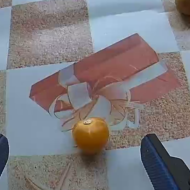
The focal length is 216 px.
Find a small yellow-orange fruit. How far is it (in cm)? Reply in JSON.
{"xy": [91, 135], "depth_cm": 11.7}
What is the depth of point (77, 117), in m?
0.140
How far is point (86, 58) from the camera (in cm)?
15.5
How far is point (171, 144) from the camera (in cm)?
12.7
